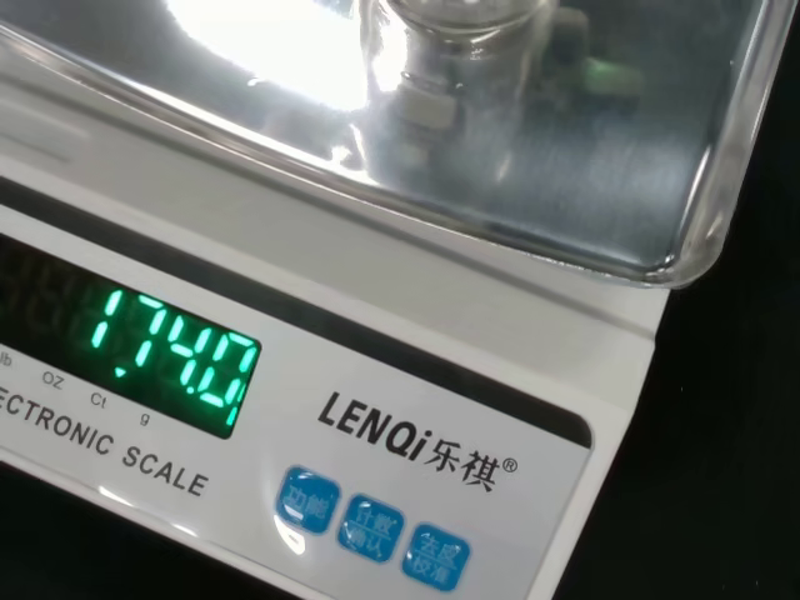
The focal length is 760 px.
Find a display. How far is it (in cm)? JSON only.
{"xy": [175, 355], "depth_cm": 18.1}
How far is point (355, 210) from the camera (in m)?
0.179
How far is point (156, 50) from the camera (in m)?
0.172
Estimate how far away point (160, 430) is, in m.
0.183
